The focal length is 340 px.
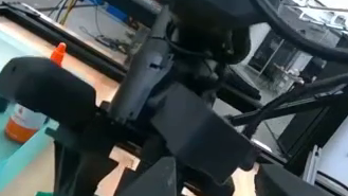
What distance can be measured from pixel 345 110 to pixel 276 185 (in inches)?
32.31

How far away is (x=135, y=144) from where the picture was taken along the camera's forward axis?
0.722ft

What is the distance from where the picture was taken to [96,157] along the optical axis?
0.687 feet

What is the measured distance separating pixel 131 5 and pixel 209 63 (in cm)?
88.8

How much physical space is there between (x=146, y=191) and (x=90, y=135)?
0.446ft

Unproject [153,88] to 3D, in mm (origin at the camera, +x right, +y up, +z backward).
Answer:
(-12, 6, -210)

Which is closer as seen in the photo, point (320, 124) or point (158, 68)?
point (158, 68)

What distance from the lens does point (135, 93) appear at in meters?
0.210

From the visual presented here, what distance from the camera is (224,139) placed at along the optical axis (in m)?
0.182

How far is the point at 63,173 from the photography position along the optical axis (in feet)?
0.696

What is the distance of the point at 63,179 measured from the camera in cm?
21.2

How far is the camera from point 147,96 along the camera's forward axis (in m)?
0.209

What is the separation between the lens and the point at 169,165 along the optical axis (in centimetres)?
9.8

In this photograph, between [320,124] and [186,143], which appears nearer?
[186,143]

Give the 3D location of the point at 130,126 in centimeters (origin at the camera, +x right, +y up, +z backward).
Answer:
(-2.6, -1.8, -21.0)

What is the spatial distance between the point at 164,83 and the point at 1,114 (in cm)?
30.3

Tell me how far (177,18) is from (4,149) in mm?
276

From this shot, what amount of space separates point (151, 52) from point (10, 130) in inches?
10.00

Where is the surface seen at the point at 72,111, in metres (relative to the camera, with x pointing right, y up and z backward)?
(-0.059, -0.008, -0.203)

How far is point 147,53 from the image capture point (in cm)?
22.0

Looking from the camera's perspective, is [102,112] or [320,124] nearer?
[102,112]
